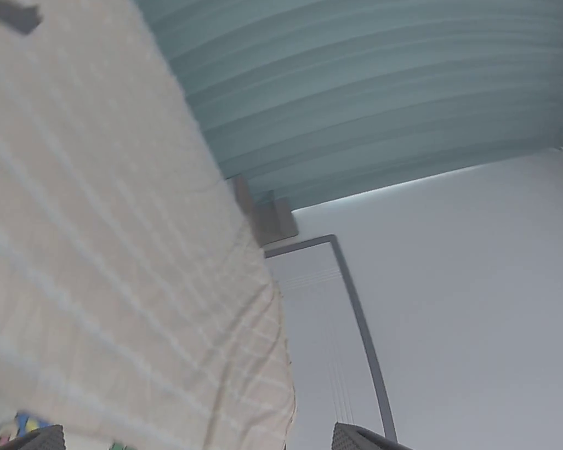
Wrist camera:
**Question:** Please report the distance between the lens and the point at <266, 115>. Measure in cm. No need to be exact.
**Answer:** 149cm

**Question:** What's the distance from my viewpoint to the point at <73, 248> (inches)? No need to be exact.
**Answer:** 10in

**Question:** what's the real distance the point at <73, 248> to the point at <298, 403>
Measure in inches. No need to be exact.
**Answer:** 43in

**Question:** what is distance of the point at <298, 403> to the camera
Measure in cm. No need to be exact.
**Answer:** 104cm

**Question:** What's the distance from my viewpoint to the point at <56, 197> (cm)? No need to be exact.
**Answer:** 26cm

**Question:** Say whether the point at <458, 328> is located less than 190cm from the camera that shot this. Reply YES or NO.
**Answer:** YES

